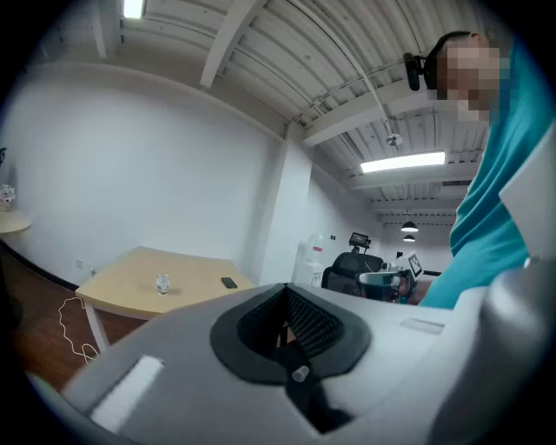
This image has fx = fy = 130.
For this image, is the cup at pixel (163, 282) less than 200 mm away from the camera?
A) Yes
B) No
B

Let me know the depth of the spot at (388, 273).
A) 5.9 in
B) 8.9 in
B

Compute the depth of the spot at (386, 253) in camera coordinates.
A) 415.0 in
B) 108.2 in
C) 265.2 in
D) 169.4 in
D

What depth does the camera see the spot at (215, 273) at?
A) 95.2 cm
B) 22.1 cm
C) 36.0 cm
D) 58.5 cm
A

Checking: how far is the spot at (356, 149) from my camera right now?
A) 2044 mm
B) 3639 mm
A

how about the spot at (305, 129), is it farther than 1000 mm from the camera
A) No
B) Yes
B

